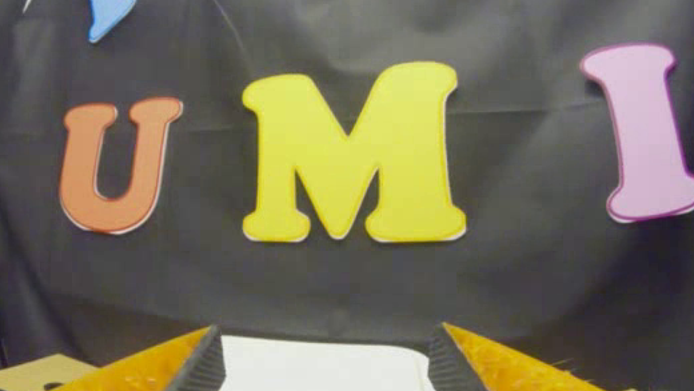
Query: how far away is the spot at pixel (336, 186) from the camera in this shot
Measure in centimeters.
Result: Depth: 65.4 centimeters.
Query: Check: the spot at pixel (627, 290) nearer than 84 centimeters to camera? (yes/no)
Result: yes
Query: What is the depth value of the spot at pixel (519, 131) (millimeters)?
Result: I'd estimate 578 millimeters.
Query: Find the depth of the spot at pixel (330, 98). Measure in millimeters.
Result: Maybe 661 millimeters.
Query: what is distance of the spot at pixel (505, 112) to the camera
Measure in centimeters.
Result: Its depth is about 58.6 centimeters.
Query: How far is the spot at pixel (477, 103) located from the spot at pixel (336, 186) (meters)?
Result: Estimated: 0.255 meters.
